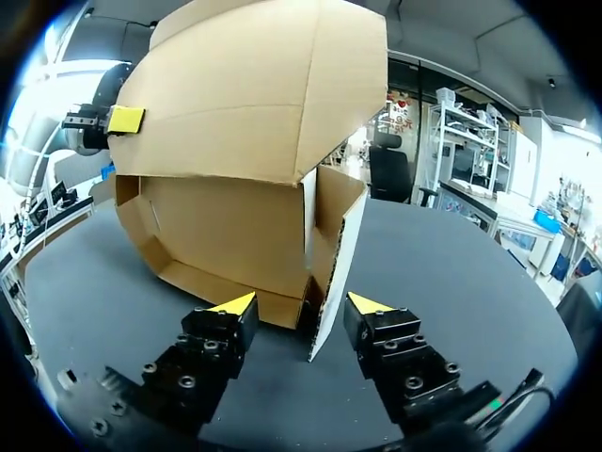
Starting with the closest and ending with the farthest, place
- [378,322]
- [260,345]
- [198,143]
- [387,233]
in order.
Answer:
[378,322]
[198,143]
[260,345]
[387,233]

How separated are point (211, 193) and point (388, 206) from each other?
0.485m

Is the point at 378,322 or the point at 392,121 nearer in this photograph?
the point at 378,322

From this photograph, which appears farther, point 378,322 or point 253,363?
point 253,363

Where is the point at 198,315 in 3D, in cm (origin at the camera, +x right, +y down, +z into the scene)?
(-4.8, 4.1, 7.5)

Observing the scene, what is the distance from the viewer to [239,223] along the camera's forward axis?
16.2 centimetres

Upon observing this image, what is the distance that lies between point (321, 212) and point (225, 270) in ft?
0.441

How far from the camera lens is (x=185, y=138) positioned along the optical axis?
100 mm

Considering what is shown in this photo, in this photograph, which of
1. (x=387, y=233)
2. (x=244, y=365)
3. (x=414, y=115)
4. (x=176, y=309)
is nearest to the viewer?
(x=244, y=365)

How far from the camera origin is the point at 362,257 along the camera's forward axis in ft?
0.906

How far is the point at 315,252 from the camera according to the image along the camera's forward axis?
15.6 cm

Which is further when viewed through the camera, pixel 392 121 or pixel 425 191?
pixel 392 121

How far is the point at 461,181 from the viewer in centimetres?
116.5

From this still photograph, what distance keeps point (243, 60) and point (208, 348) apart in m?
0.144

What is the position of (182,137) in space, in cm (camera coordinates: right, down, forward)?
(-7.8, -5.8, 10.1)

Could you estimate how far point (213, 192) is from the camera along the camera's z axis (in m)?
0.152

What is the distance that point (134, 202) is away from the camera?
0.179 meters

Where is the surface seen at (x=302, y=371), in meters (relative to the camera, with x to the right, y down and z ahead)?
(0.000, 0.110, 0.122)

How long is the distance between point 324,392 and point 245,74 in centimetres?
20.9

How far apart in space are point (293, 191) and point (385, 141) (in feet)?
6.284

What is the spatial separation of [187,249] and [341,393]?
0.214 metres

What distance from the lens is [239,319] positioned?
0.081 m

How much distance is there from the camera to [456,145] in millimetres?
1956
